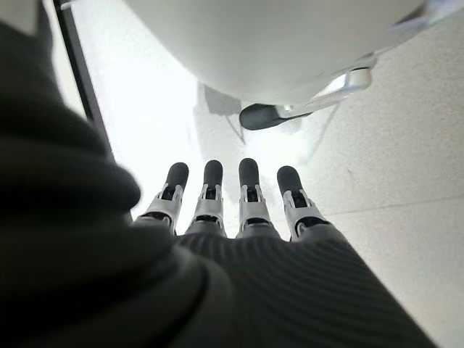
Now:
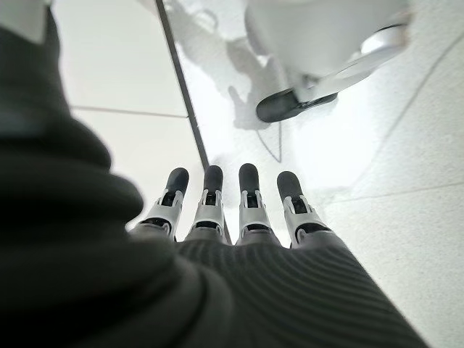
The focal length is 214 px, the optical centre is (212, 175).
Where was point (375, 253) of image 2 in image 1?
hidden
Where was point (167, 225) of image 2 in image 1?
on the gripper
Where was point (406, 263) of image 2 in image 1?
hidden
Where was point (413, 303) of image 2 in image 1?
hidden
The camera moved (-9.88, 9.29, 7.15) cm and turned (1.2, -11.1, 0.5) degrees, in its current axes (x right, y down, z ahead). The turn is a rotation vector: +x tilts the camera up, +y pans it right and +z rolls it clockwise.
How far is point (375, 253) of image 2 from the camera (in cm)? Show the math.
In image 1: hidden, so can't triangulate
Depth ≈ 47.0 cm
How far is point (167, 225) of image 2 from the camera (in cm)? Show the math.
In image 1: it moves with the camera, so can't triangulate
Depth ≈ 9.6 cm
